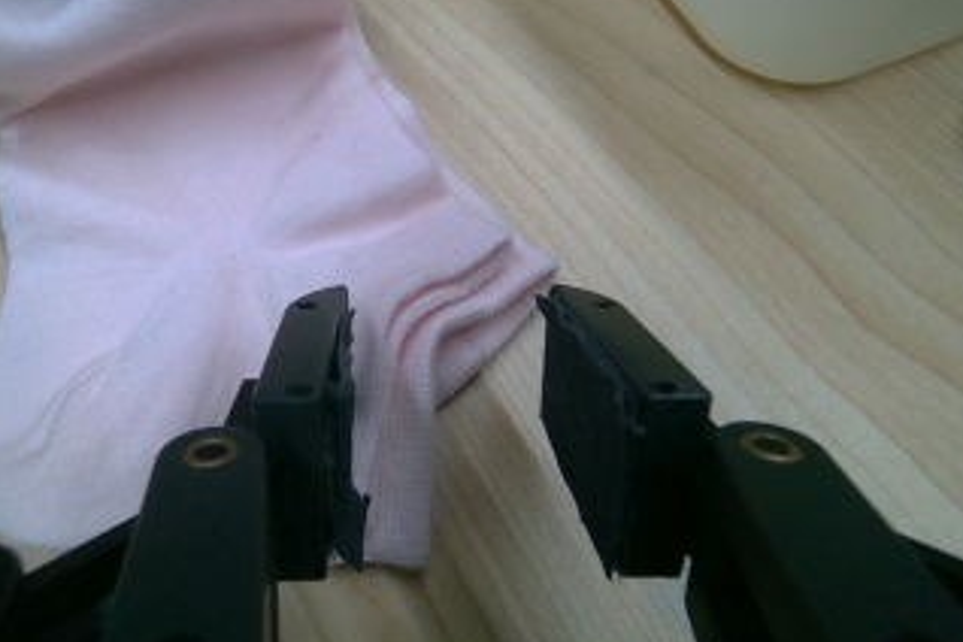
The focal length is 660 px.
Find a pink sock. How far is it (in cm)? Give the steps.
Position in the image: (222, 177)
Edges: (7, 248), (528, 248)
Span in the image = 528 − 7 = 521 px
Physical span ≈ 9.2 cm
Distance = focal length × physical span ÷ span in the image = 660 × 9.2 ÷ 521 = 11.7 cm
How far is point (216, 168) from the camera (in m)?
0.124
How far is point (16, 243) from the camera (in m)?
0.115
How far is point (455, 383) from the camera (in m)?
0.111
